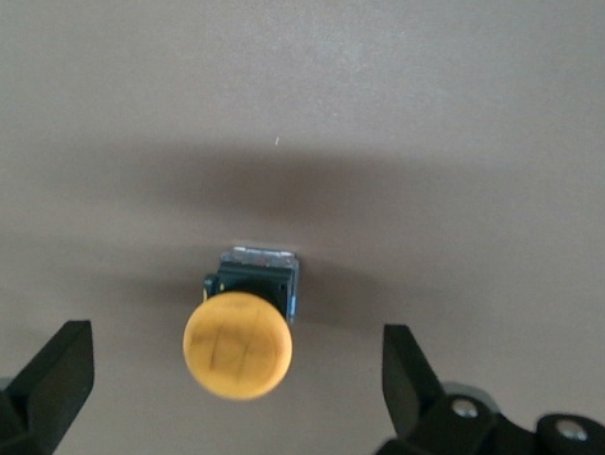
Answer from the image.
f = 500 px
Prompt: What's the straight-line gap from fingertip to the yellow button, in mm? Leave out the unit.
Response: 10

